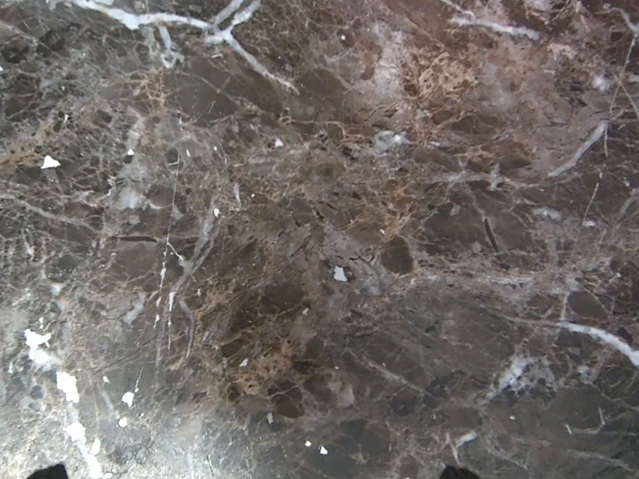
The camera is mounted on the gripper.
* **the point at 456,138 depth:** 0.216 m.
* **the point at 15,41 distance to camera:** 0.171 m.
* **the point at 616,328 observed depth:** 0.221 m.
* **how much farther the point at 622,266 is than the point at 155,255:** 0.055 m.
* **lens-to-point at 241,199 distance:** 0.186 m.
* **3D distance between the point at 241,199 and the point at 155,255:** 0.049 m.
* **camera range to the point at 501,384:** 0.203 m.
